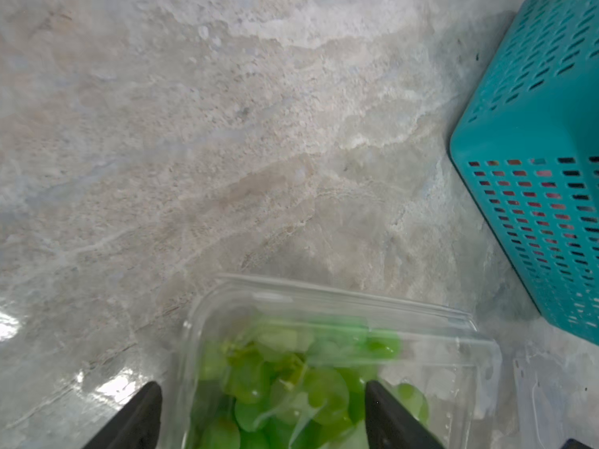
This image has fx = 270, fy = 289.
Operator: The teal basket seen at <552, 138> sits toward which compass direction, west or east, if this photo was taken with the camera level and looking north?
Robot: East
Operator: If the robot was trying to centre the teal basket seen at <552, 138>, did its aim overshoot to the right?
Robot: No
